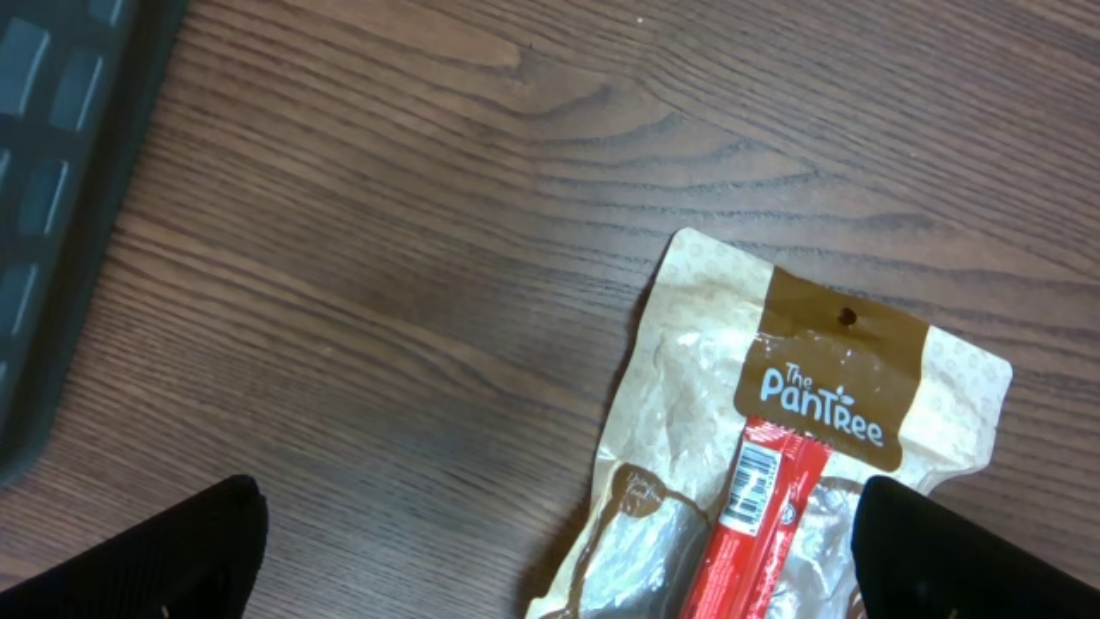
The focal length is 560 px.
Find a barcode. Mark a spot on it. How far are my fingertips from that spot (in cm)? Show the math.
Where the fingertips would meet: pixel (546, 508), depth ≈ 9.5 cm
Barcode: pixel (758, 461), depth ≈ 21.0 cm
Forward = object depth - fingertip depth = 21.0 - 9.5 = 11.5 cm
Right of the fingertips ≈ 7.9 cm
Down from the fingertips ≈ 2.3 cm
Straight-line distance = √(forward² + right² + down²) = √(11.5² + 7.9² + 2.3²) = 14.1 cm
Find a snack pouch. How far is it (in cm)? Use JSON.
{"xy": [781, 351], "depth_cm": 21.9}
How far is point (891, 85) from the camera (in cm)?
23.0
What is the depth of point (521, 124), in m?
0.230
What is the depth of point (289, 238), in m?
0.232
